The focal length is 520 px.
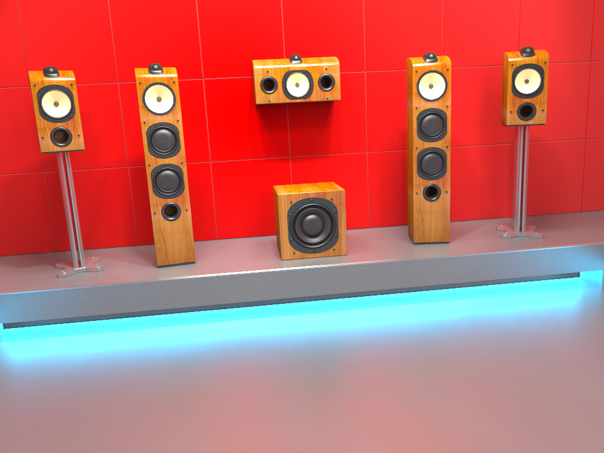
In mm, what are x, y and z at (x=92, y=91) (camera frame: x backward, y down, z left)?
(-3096, -798, 1241)

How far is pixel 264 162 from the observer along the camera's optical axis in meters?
3.30

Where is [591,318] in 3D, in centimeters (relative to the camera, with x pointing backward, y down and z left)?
(-247, 43, -137)

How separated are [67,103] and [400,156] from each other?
1.98 m

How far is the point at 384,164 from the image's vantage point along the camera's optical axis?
3394 mm

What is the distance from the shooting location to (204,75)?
10.3 ft

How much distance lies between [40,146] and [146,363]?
47.5 inches

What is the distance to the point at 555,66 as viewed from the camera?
340cm

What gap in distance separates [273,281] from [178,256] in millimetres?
555

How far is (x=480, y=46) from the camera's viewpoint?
3311 millimetres

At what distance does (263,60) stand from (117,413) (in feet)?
6.72

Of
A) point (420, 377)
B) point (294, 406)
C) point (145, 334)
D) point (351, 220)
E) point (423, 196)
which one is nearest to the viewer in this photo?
point (294, 406)

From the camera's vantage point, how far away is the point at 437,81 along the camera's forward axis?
2.80 m

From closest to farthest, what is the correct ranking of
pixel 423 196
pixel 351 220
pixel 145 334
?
pixel 145 334 < pixel 423 196 < pixel 351 220

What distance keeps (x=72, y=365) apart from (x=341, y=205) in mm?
1491

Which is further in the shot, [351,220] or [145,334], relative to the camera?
[351,220]

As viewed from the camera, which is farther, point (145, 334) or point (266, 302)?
point (266, 302)

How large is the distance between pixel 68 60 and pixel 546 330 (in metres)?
2.93

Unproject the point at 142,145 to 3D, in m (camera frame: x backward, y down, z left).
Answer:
(-3.19, -0.49, 0.97)

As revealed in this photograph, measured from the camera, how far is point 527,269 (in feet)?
9.17

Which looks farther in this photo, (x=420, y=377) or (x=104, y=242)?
(x=104, y=242)

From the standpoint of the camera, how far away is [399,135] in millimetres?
3366

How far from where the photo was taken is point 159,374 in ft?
7.04
